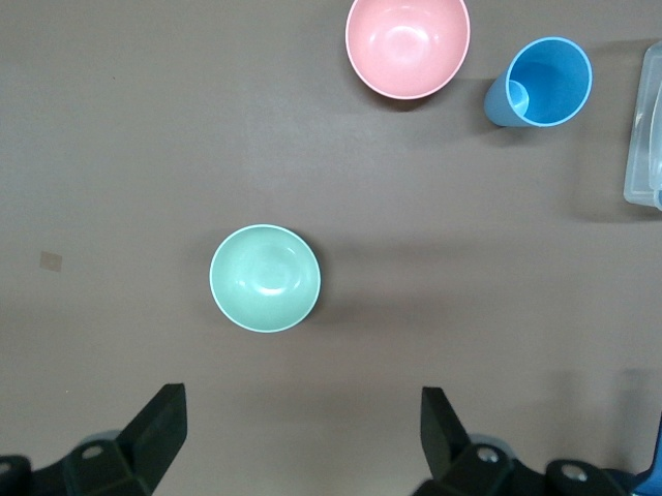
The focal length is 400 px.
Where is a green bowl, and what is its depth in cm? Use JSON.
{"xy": [265, 279], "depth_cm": 53.7}
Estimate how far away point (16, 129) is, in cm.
51.6
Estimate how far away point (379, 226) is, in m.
0.524
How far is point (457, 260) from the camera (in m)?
0.528
